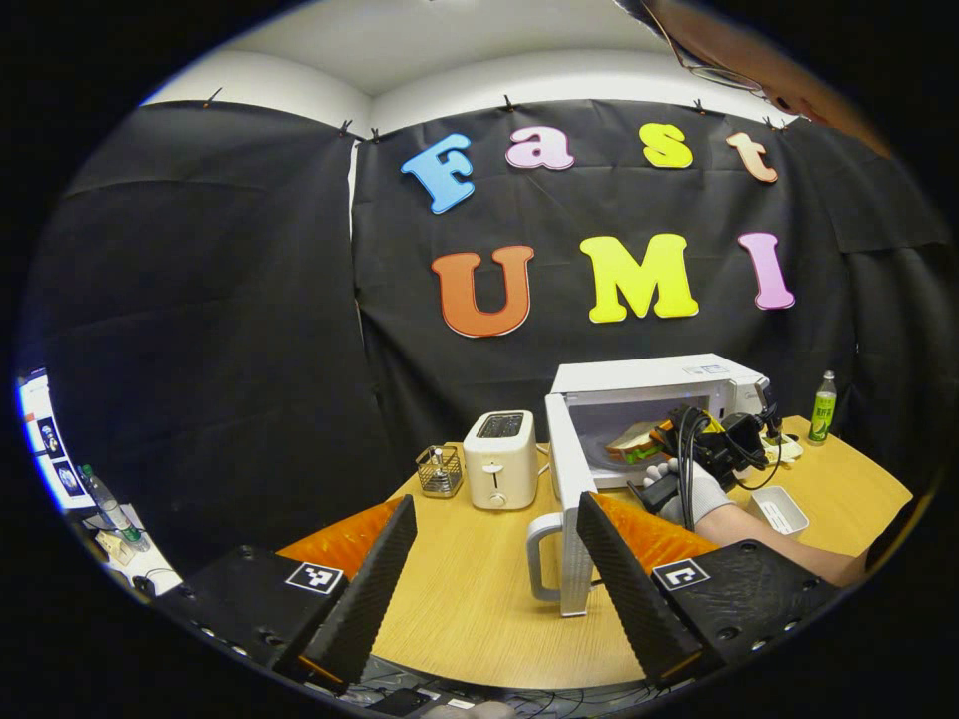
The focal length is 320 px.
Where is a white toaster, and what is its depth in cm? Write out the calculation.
Position in the image: (499, 445)
Edges: (464, 461), (537, 459)
Span in pixels = √((537 − 464)² + (461 − 459)²) = 73 px
True span ≈ 12.5 cm
Distance = focal length × true span / span in pixels = 320 × 12.5 / 73 = 54.8 cm
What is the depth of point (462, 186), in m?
0.842
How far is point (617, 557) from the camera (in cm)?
8.7
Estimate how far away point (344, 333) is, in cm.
83.0
